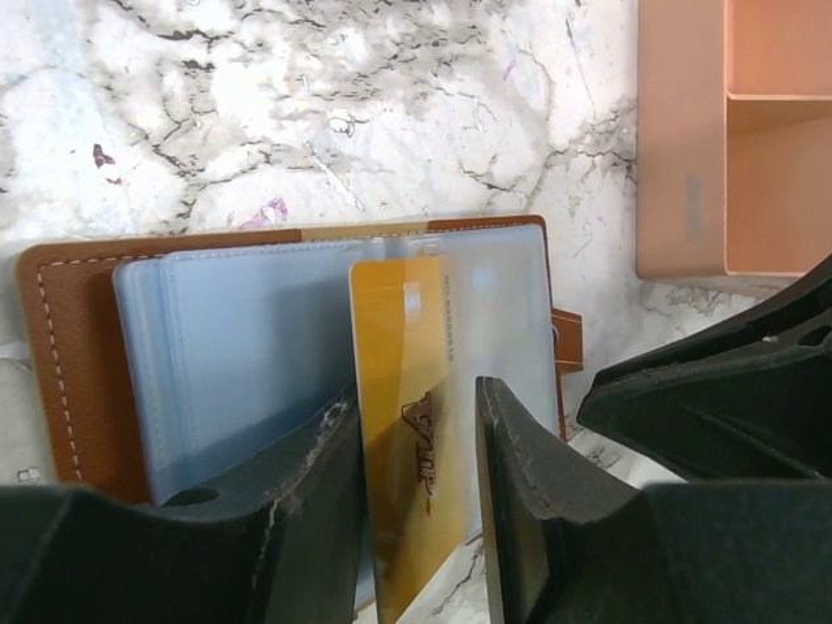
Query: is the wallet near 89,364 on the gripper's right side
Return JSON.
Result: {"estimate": false}
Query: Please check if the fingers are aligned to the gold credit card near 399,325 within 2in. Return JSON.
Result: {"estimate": true}
